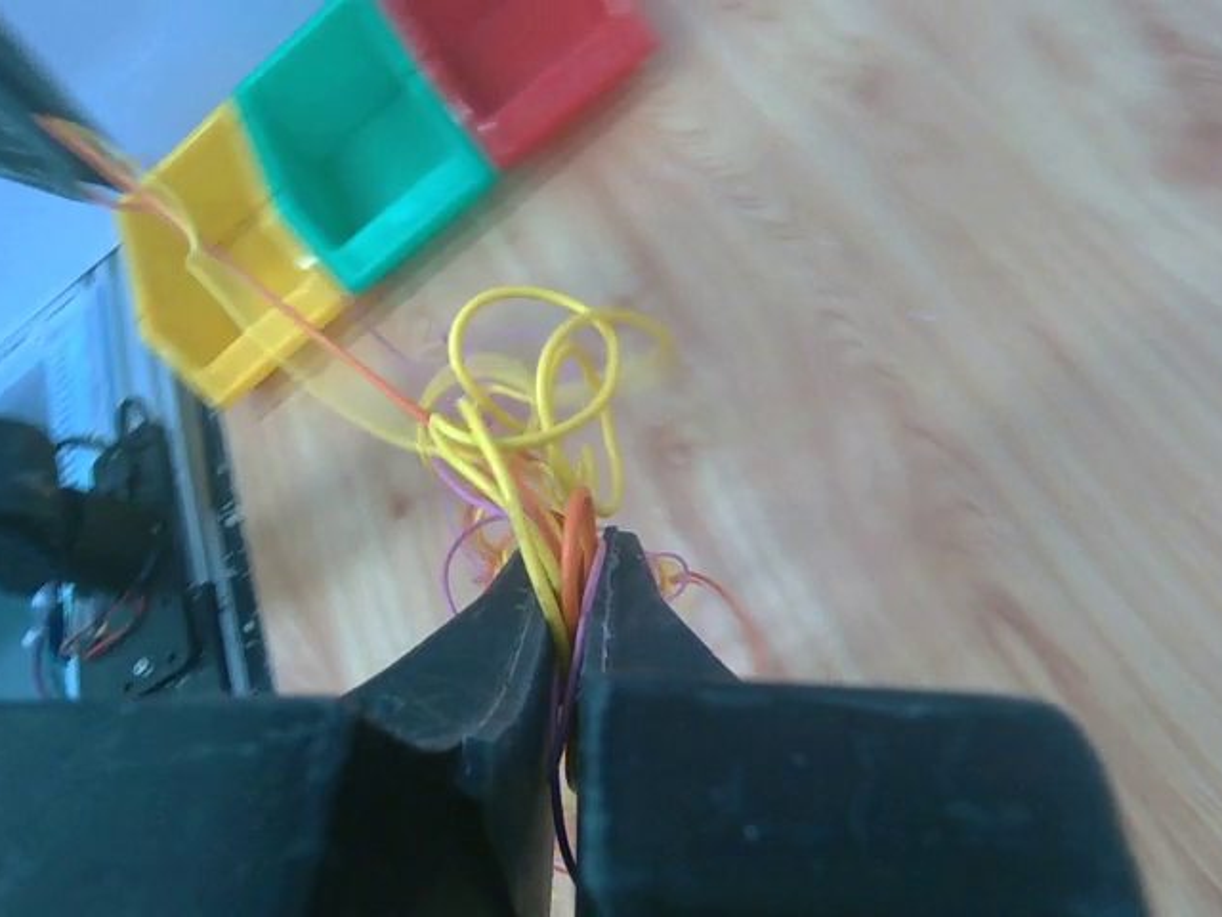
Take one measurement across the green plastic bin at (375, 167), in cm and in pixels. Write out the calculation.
Real size: about 12.1 cm
Edge pixels: (273, 200), (431, 86)
Size in pixels = sqrt((431 - 273)^2 + (200 - 86)^2) = 195 px
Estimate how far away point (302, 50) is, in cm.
55.6
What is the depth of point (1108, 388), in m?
0.338
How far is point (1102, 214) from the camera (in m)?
0.362
